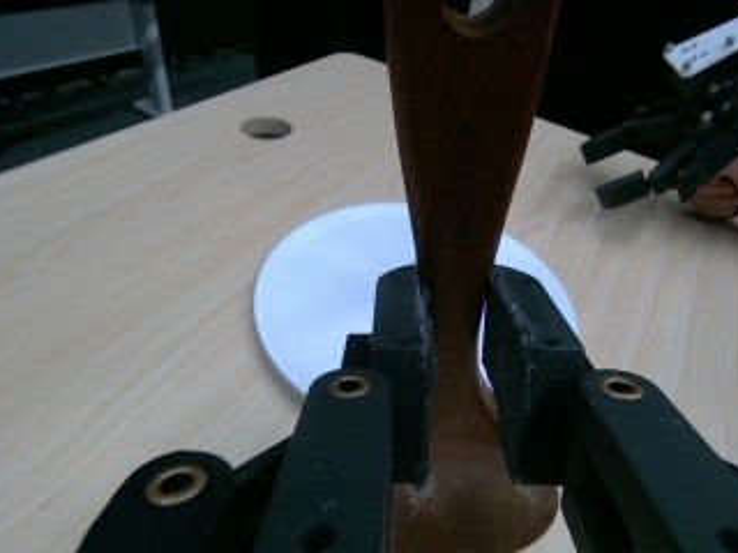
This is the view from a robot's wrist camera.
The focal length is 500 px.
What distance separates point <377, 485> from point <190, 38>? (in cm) 260.9 centimeters
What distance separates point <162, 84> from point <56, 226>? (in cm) 162.9 centimeters
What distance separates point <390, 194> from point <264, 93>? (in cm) 22.2 centimeters
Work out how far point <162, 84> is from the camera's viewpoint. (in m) 1.780 meters
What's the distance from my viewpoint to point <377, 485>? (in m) 0.054 meters
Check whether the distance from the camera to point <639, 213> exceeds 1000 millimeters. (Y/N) N
